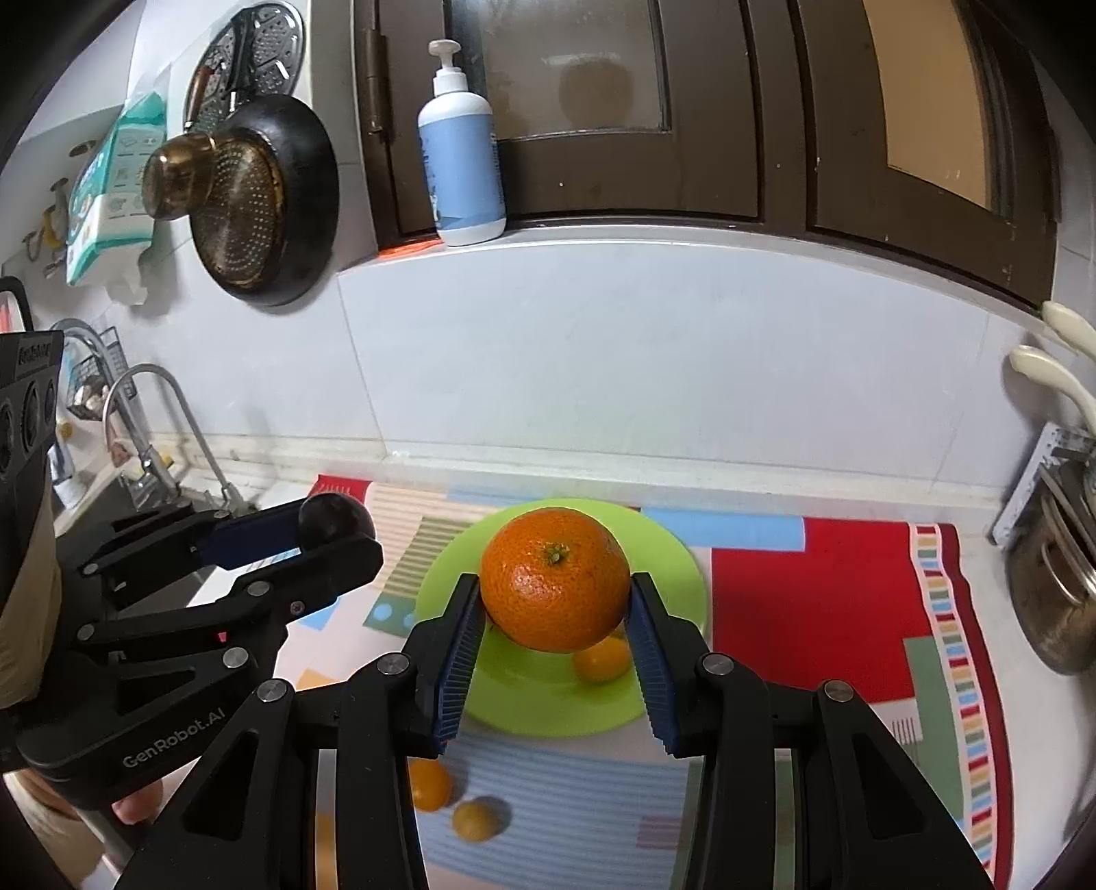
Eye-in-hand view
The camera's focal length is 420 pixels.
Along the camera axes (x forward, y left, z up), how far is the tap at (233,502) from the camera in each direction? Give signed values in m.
(0.424, 0.407, -0.039)

